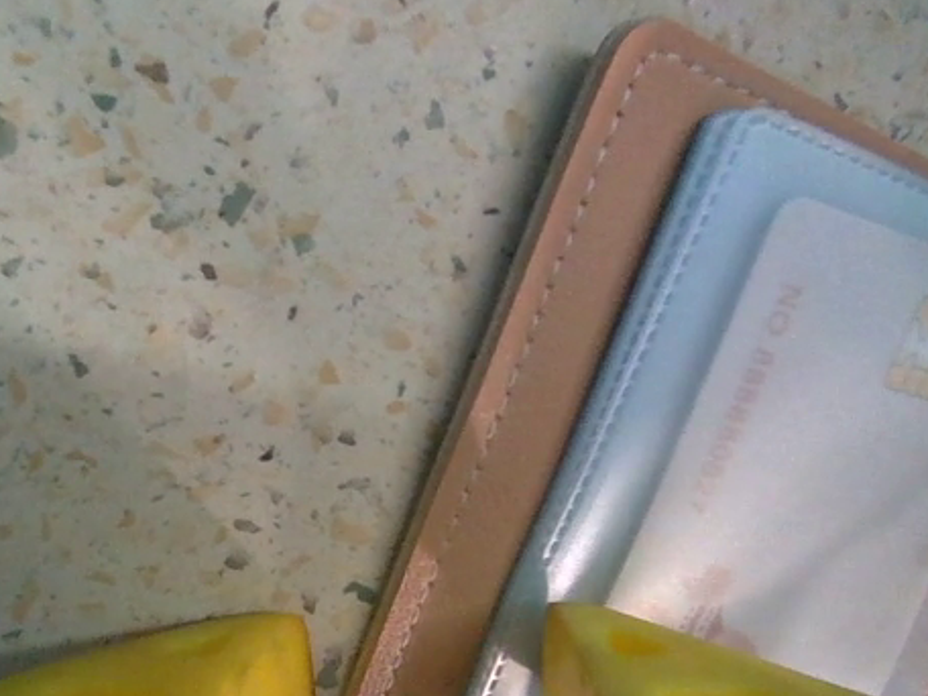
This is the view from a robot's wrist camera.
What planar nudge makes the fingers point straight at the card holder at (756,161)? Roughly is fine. I'd say 0.03 m to the right and 0.05 m up.
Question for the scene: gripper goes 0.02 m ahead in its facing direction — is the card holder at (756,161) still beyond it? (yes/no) no
